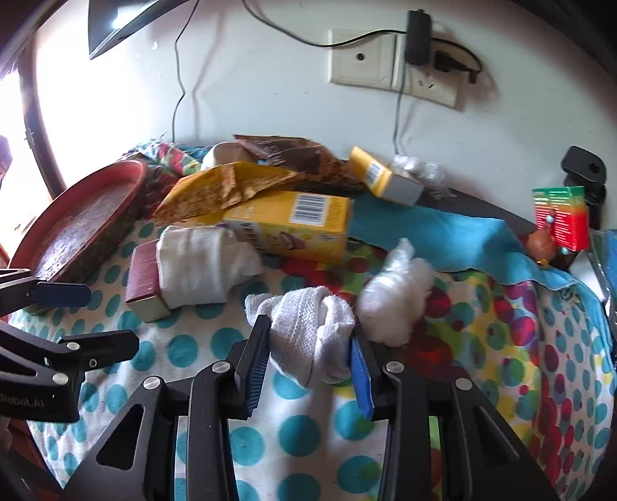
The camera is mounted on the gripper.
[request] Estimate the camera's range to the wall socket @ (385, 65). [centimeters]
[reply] 20.3
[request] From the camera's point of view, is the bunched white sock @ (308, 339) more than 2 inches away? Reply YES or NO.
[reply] YES
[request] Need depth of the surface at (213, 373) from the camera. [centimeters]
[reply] 6.8
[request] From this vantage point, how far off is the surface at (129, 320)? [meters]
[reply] 0.136
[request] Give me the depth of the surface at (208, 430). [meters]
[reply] 0.045
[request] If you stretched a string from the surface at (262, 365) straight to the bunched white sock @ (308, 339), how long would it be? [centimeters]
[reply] 2.3
